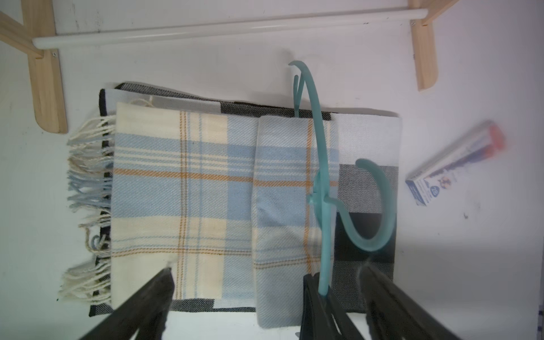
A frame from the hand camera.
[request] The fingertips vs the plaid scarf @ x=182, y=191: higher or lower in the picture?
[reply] The fingertips are lower in the picture.
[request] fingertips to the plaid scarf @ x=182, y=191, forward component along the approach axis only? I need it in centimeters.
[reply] The plaid scarf @ x=182, y=191: 16.0 cm.
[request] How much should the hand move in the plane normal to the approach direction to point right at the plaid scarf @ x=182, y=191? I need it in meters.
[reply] The gripper should go 0.119 m left and 0.058 m down.
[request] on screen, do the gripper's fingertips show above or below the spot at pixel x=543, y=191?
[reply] In the camera image, the gripper's fingertips are below the spot at pixel x=543, y=191.
